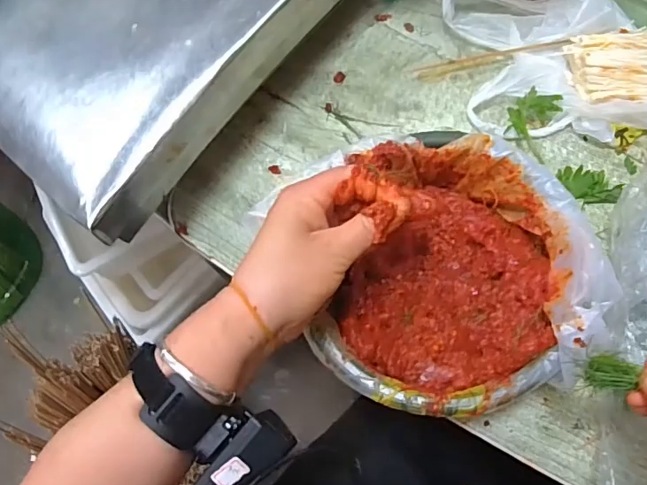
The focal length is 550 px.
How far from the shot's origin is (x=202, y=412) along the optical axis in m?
0.31

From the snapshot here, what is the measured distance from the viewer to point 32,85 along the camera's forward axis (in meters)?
0.43

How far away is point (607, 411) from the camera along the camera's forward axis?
36.2 centimetres

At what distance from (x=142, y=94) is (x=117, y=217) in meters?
0.10

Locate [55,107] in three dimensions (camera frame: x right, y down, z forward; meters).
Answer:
(-0.233, -0.112, 0.418)

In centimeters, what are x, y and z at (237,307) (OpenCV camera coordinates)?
(-4.9, 3.7, 30.4)

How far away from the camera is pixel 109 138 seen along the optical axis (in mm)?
397

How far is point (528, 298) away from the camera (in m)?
0.35

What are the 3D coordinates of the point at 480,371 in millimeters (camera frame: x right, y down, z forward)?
(106, 90, 357)

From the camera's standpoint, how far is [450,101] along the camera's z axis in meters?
0.50

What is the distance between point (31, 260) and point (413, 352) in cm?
105.3

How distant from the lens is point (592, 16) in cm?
47.6

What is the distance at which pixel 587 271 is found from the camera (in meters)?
0.33

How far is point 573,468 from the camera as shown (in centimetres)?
36.4

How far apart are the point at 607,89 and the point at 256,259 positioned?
0.36m
